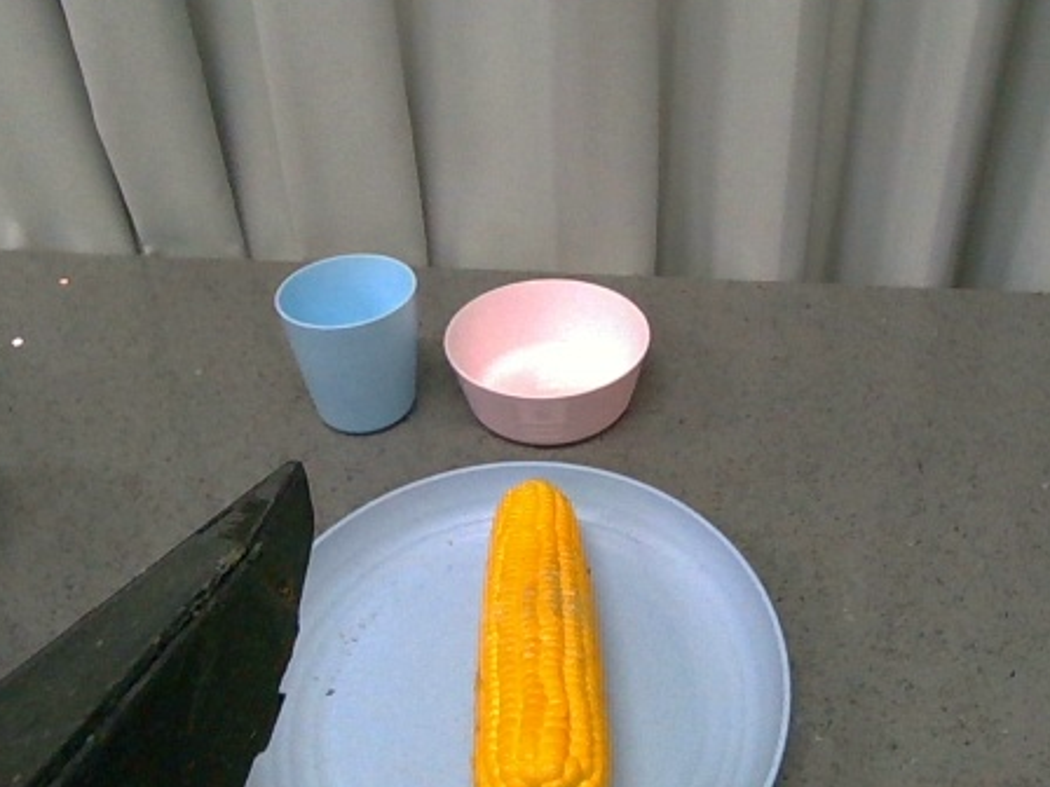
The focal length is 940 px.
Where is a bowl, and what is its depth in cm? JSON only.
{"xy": [544, 352], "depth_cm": 60.6}
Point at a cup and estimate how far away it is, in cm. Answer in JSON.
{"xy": [373, 394], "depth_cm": 53.0}
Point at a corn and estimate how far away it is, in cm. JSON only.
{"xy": [540, 685], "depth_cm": 33.9}
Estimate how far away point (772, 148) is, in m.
0.65
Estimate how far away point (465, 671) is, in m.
0.40
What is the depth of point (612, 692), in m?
0.39
